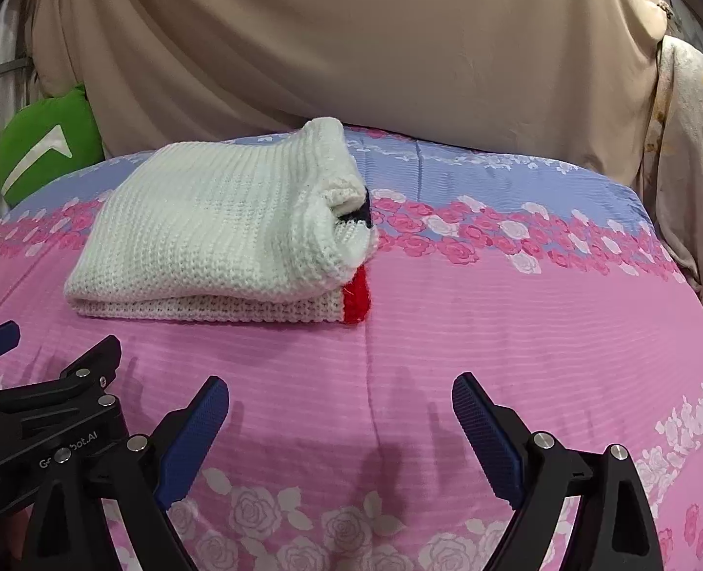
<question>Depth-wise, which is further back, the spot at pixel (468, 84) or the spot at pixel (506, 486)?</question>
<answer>The spot at pixel (468, 84)</answer>
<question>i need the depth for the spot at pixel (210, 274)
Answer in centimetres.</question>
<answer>About 15.1 centimetres</answer>
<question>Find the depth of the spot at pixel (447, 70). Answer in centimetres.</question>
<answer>About 38.5 centimetres</answer>
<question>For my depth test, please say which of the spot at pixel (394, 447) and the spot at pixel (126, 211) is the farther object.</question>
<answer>The spot at pixel (126, 211)</answer>
